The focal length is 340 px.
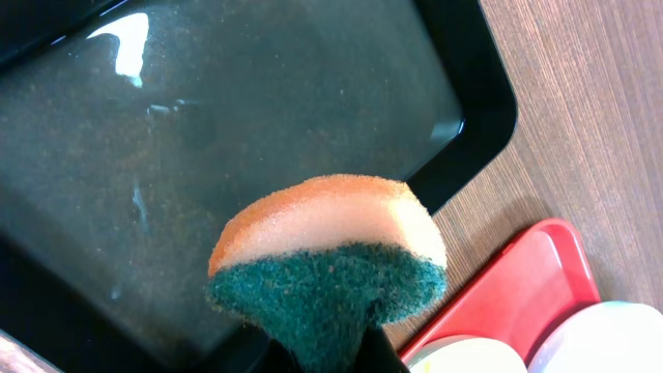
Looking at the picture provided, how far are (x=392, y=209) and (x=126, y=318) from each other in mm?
180

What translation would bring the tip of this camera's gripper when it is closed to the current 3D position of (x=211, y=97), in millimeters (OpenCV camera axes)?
(-64, -82, 84)

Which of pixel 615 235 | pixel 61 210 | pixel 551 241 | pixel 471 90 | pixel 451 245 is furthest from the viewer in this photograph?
pixel 615 235

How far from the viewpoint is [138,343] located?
0.604 feet

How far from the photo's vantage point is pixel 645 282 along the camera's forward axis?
0.395 meters

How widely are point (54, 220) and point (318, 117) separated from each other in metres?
0.145

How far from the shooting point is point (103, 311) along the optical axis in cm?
17.5

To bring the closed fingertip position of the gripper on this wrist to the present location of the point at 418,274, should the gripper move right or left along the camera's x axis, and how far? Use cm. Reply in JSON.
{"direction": "right", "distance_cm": 1.8}

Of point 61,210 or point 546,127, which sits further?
point 546,127

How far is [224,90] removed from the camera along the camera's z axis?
181 millimetres

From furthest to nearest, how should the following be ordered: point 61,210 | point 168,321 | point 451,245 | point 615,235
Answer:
1. point 615,235
2. point 451,245
3. point 168,321
4. point 61,210

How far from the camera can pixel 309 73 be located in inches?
7.75

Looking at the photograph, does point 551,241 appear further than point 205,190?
Yes

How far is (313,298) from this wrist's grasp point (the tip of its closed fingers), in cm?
3.2

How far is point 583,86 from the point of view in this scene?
11.59 inches

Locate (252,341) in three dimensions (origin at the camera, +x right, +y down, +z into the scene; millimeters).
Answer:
(-46, 88, 192)

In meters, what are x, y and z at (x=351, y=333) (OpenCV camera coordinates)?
(0.004, 0.029, 0.066)

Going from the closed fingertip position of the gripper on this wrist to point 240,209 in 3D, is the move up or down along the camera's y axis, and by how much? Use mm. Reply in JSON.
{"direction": "up", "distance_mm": 21}

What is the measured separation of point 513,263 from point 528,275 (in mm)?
27

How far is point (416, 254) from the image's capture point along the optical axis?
67mm

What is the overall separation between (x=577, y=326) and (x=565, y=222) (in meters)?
0.109

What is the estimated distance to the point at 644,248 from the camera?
38.1cm

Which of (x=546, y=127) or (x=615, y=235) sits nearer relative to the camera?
(x=546, y=127)

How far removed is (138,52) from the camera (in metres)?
0.163

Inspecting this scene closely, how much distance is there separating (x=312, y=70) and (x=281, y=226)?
0.151 metres

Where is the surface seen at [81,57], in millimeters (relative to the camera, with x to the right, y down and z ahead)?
(-117, -61, 155)

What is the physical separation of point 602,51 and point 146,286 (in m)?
0.401
